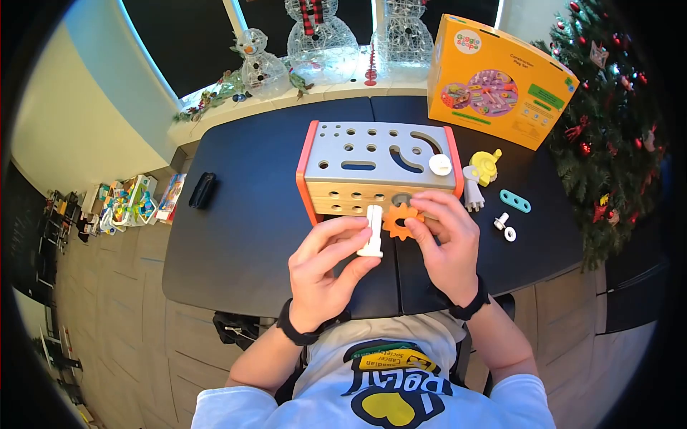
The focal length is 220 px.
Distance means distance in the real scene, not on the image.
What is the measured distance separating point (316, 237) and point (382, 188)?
0.146 metres

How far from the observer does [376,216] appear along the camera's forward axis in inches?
9.26

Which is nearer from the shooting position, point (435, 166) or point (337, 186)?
point (435, 166)

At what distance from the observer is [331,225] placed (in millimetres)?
224

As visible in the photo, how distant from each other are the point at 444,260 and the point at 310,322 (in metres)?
0.173

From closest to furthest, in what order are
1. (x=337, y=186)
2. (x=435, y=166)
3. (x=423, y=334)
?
1. (x=435, y=166)
2. (x=337, y=186)
3. (x=423, y=334)

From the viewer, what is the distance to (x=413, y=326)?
0.419 m

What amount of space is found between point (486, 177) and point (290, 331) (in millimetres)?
503

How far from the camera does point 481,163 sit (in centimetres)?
43.8

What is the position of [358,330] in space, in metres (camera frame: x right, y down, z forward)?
(0.040, 0.264, 0.425)

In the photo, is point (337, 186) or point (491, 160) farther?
point (491, 160)

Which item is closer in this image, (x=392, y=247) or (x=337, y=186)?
(x=337, y=186)

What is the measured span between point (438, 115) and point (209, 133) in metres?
0.770

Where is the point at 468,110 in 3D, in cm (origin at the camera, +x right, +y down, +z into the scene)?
(35.3, -27.3, 48.2)

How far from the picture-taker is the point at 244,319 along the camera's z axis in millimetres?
681

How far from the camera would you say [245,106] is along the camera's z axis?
1.319m

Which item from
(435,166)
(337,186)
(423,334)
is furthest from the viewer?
(423,334)

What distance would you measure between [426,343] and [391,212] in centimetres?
32.7

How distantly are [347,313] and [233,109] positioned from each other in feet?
5.210

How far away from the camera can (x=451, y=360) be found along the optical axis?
0.390m

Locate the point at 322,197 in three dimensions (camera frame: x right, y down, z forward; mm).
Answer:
(-29, -20, 359)

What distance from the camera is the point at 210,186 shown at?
0.540m

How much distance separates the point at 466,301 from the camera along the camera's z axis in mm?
229
